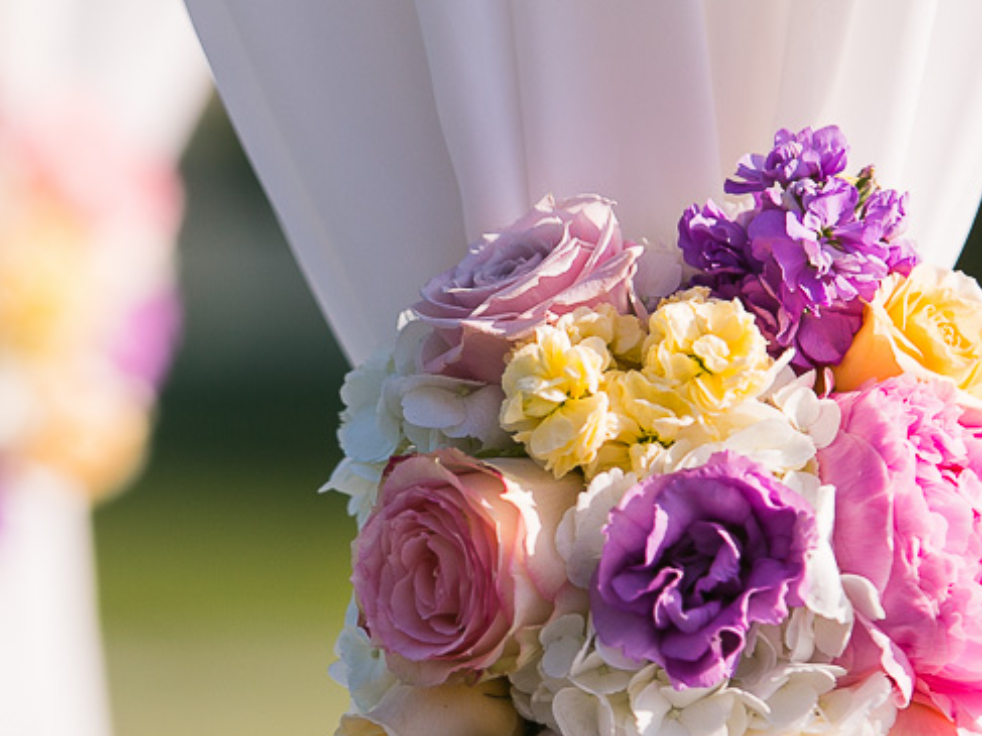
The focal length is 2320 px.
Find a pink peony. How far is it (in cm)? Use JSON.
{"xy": [950, 547], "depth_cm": 69.0}
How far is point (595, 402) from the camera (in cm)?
69.2
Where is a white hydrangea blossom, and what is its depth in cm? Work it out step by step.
Position in the image: (720, 714)
Edges: (539, 646), (894, 694)
Span in pixels = √((894 - 539)² + (694 - 646)²) = 358 px
Real span ≈ 10.6 cm
Depth = focal length × real span / span in pixels = 2320 × 10.6 / 358 = 68.7 cm
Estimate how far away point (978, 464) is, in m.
0.709
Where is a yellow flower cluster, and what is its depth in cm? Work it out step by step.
Position in the image: (632, 382)
Edges: (503, 418), (767, 343)
Span in pixels = √((767 - 503)² + (418 - 343)²) = 274 px
Real span ≈ 8.3 cm
Depth = focal length × real span / span in pixels = 2320 × 8.3 / 274 = 70.3 cm
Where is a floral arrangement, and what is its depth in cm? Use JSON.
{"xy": [692, 581], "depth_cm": 67.5}
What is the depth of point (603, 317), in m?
0.713
